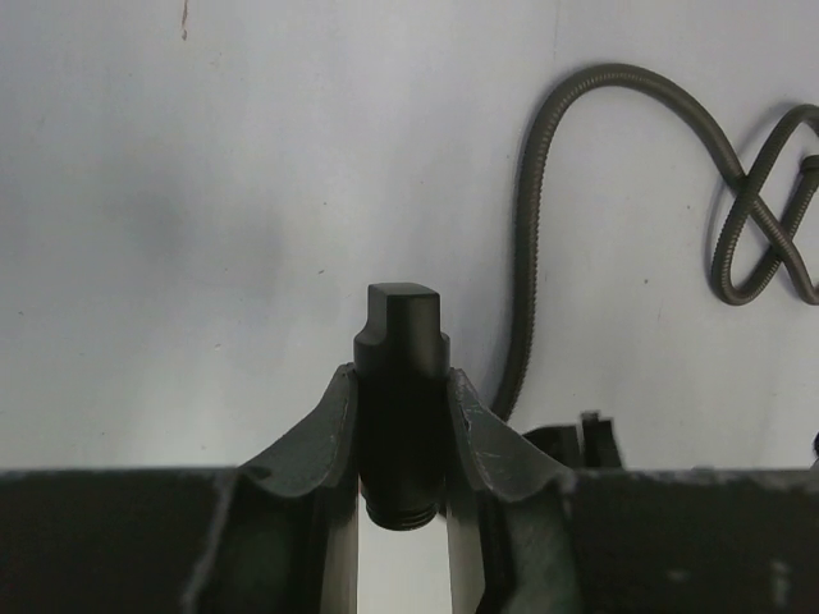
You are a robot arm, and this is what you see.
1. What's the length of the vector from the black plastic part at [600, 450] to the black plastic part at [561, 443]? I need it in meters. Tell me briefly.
Roughly 0.020 m in a straight line.
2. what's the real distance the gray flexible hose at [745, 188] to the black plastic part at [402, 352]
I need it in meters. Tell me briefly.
roughly 0.391 m
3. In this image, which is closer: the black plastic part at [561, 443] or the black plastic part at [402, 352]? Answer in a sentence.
The nearer one is the black plastic part at [402, 352].
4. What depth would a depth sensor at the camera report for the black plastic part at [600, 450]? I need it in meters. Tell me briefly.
Approximately 0.240 m.
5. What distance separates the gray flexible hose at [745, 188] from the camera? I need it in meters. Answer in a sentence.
That's 0.391 m.
